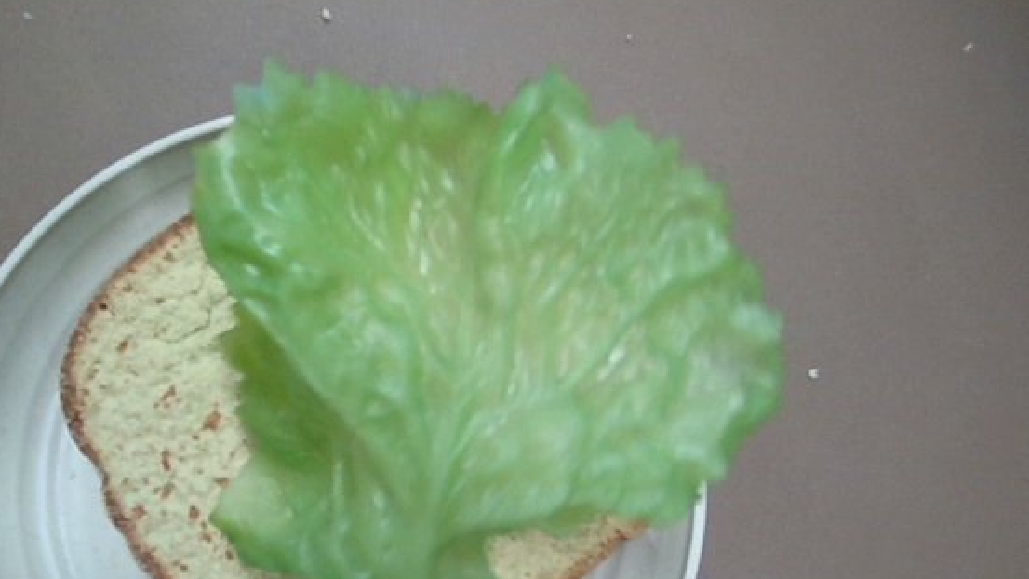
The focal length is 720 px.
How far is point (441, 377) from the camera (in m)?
0.135
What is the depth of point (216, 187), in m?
0.137
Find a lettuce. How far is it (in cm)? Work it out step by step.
Pixel: (505, 330)
Edge pixels: (194, 199), (576, 525)
Apparent size = √((576 - 194)² + (525 - 199)²) = 502 px
True size ≈ 9.7 cm
Depth = focal length · true size / apparent size = 720 · 9.7 / 502 = 13.9 cm
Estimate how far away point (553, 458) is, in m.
0.136
